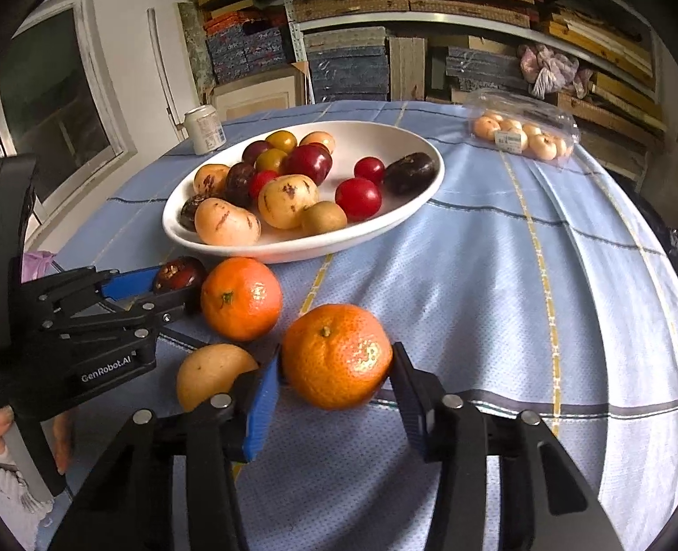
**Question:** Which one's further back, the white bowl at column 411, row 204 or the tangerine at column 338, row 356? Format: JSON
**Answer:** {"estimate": "white bowl"}

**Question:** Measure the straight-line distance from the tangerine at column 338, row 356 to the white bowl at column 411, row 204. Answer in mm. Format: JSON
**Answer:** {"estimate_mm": 101}

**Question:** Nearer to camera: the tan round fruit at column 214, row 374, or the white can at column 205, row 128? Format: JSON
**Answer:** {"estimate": "tan round fruit"}

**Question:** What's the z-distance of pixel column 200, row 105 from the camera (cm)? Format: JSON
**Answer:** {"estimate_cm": 123.1}

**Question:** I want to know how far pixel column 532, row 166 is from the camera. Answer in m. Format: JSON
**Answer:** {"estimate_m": 0.258}

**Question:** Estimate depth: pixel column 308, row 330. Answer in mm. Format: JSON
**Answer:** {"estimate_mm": 106}

